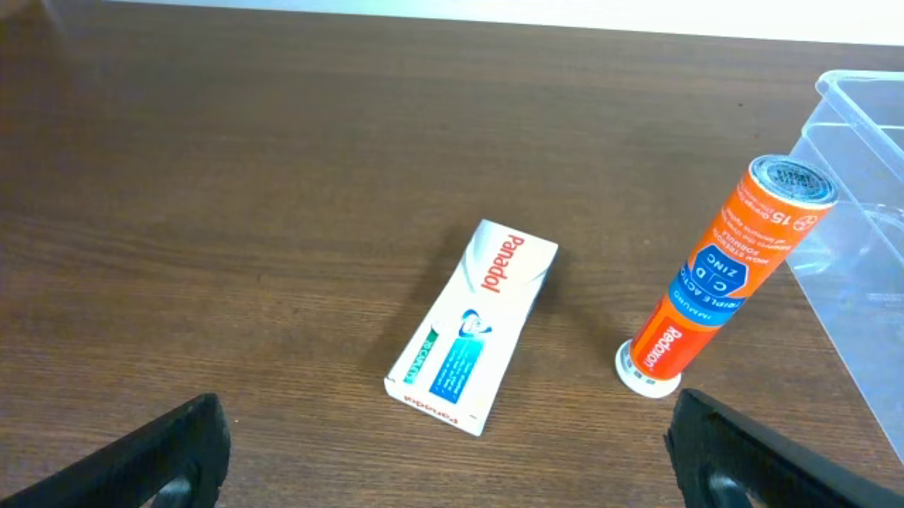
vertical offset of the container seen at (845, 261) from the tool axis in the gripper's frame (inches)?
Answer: 1.8 in down
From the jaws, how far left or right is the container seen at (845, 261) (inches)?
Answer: 8.9 in right
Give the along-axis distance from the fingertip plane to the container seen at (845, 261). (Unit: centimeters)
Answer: 16.4 cm
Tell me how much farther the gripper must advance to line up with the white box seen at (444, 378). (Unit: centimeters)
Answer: 9.8 cm
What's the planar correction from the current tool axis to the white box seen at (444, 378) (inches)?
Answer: 0.1 in left, 3.0 in down
